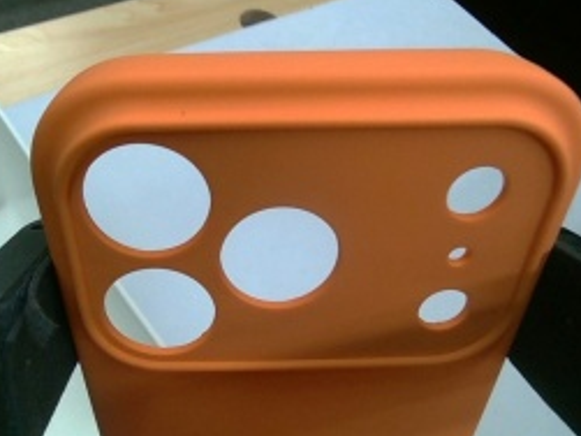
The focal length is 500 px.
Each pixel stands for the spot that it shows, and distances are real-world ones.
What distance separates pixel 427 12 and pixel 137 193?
0.44 m

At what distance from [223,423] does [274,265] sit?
0.28 meters

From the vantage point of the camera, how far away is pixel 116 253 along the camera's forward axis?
0.07 metres

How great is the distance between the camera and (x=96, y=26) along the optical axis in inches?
18.83

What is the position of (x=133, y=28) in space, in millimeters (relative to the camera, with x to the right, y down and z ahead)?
(-158, -189, 492)

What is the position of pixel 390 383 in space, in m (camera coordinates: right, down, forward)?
(0.017, 0.029, 0.089)

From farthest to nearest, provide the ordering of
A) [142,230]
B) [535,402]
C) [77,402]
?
[535,402]
[142,230]
[77,402]

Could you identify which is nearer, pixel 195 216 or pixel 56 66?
pixel 195 216

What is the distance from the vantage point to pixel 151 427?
0.291 feet

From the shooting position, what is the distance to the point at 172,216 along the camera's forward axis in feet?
1.21

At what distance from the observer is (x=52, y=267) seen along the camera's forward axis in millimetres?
75

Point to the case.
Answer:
(299, 302)

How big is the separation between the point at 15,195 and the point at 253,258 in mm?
171

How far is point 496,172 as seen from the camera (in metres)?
0.51

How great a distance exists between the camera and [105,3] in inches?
58.38

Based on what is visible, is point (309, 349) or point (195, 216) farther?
point (195, 216)

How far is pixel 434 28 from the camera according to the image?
608 mm
